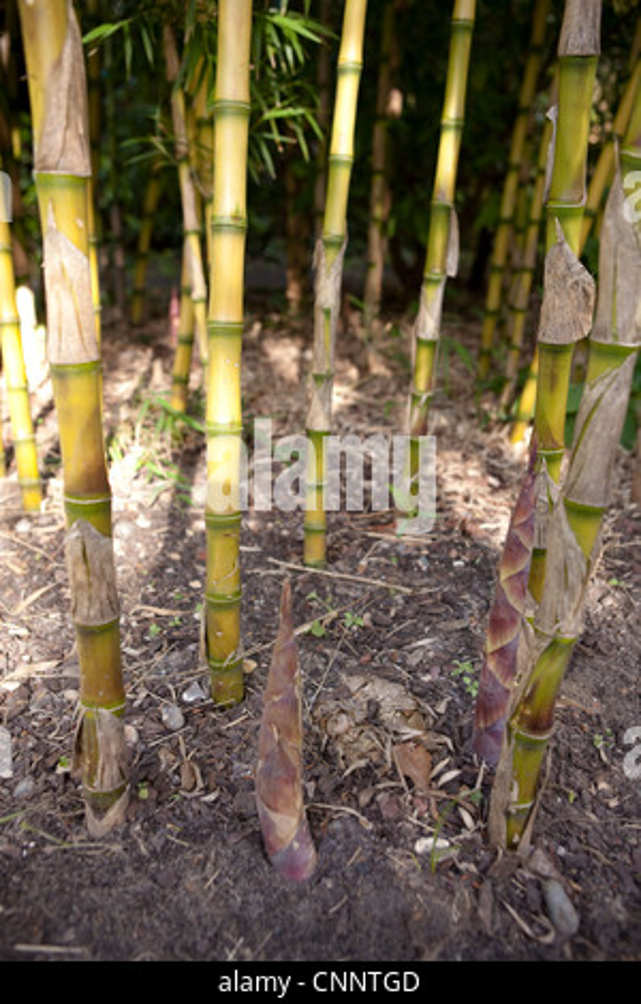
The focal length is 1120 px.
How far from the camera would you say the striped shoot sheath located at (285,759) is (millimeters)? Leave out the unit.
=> 908
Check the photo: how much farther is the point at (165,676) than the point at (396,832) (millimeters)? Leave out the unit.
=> 188
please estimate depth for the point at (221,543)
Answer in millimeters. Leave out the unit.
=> 1053
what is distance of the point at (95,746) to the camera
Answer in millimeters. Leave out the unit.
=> 931
